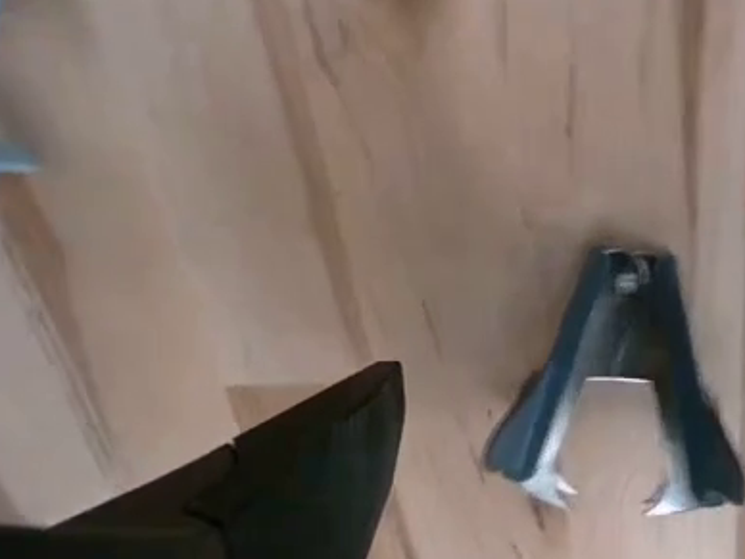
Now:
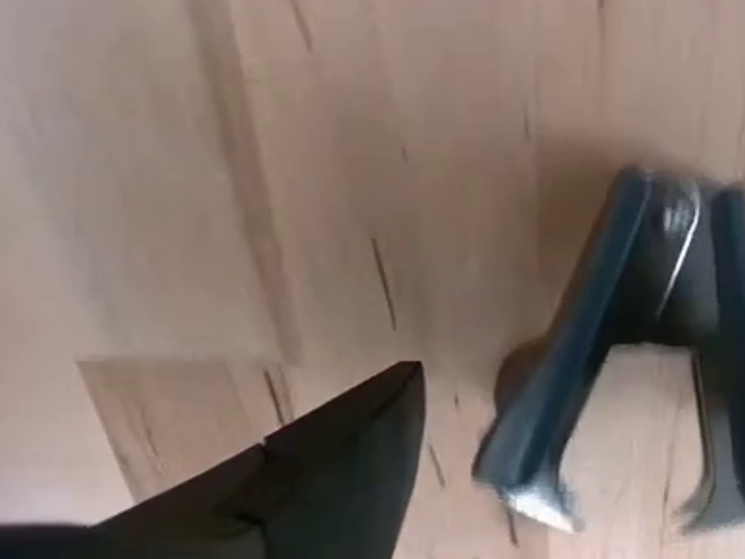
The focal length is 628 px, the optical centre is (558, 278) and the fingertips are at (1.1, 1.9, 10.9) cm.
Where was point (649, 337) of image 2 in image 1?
[618, 371]
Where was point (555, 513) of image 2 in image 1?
[558, 501]
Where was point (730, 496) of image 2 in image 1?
[682, 490]
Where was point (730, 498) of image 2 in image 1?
[682, 492]
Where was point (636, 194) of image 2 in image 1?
[600, 264]
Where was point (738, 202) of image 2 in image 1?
[671, 267]
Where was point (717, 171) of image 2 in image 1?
[669, 247]
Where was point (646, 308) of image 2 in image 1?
[611, 349]
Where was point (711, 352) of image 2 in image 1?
[663, 382]
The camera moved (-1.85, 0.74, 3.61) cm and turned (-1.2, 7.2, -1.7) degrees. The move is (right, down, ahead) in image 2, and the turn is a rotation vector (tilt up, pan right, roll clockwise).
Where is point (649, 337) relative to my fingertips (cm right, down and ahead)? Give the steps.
Match in image 1: (618, 371)
Lens distortion: small
With the camera's turn undone = (618, 371) rotated by (1.2, -7.2, 1.7) degrees = (536, 358)
Disparity in x = 536 - 649 = -113 px
Pixels from centre = 536 - 558 = -22 px
Depth = (focal length * move right - pixels from centre * move ahead) / disparity = (628 * (-1.85) - (-22) * 3.61) / (-113) = (-1161.8 - (-79.42)) / (-113) = -1082.38 / (-113) = 9.6 cm
Right of the camera = (x - centre x) * depth / focal length = (649 - 558) * 9.6 / 628 = 1.4 cm
Down from the camera = (y - centre y) * depth / focal length = (337 - 278) * 9.6 / 628 = 0.9 cm
Offset = (right, down, depth) - fingertips = (1.4, 0.9, 9.6) - (1.1, 1.9, 10.9) = (0.3, -1.0, -1.3) cm
Between the fingers? maybe
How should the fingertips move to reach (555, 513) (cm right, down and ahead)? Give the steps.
Match in image 1: (558, 501)
Lens distortion: small
With the camera's turn undone = (558, 501) rotated by (1.2, -7.2, 1.7) degrees = (472, 487)
Disparity in x = 472 - 555 = -83 px
Pixels from centre = 472 - 558 = -86 px
Depth = (focal length * move right - pixels from centre * move ahead) / disparity = (628 * (-1.85) - (-86) * 3.61) / (-83) = (-1161.8 - (-310.46)) / (-83) = -851.34 / (-83) = 10.3 cm
Right of the camera = (x - centre x) * depth / focal length = (555 - 558) * 10.3 / 628 = 0.0 cm
Down from the camera = (y - centre y) * depth / focal length = (513 - 278) * 10.3 / 628 = 3.9 cm
Offset = (right, down, depth) - fingertips = (0.0, 3.9, 10.3) - (1.1, 1.9, 10.9) = (-1.1, 2.0, -0.6) cm
Between the fingers? maybe
